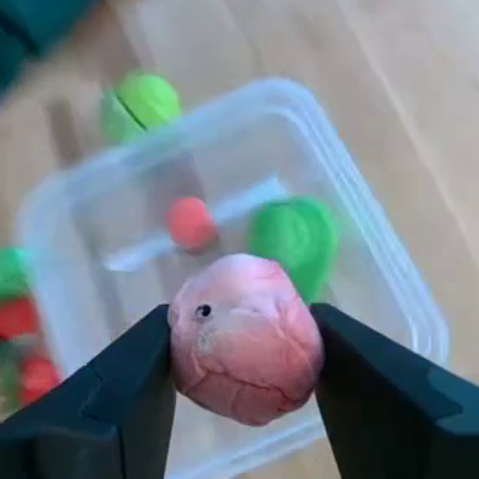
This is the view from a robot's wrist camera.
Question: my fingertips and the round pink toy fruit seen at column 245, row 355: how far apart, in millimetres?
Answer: The fingertips are 22 millimetres from the round pink toy fruit seen at column 245, row 355.

